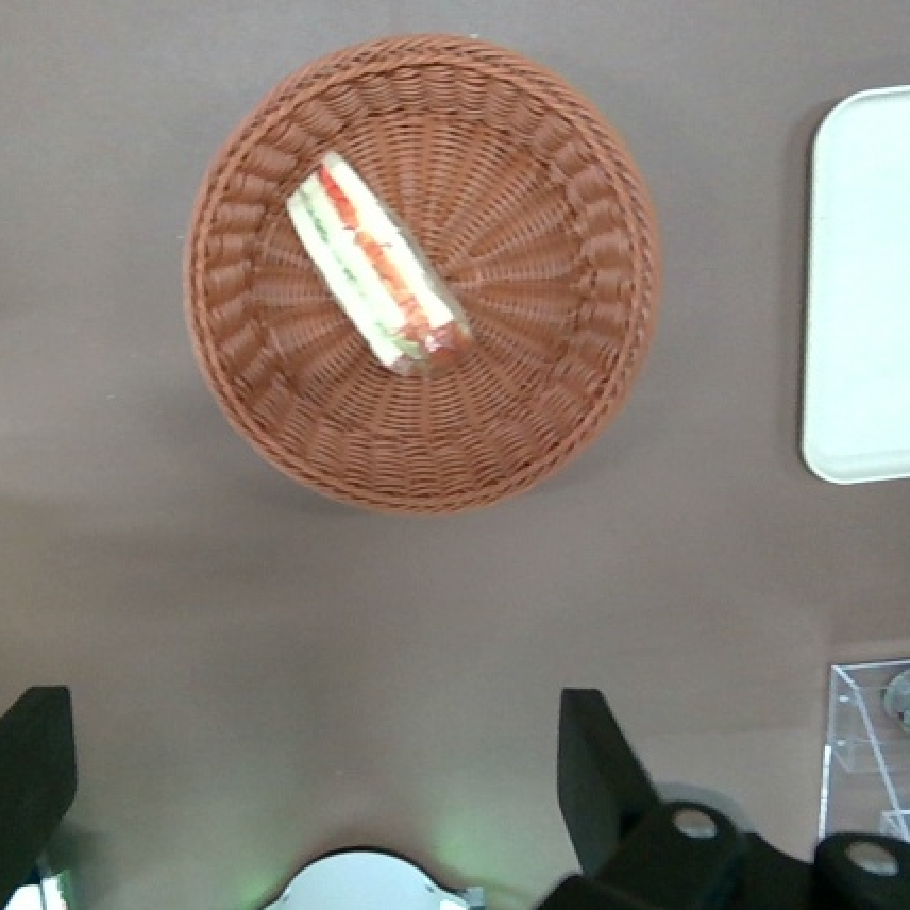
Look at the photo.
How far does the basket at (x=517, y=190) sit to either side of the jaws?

3.9 inches to the right.

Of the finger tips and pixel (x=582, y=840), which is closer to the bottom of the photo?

Pixel (x=582, y=840).

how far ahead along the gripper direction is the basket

15.6 inches.

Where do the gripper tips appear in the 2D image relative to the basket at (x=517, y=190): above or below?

Below.

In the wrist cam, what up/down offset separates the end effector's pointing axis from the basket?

5.8 inches up.

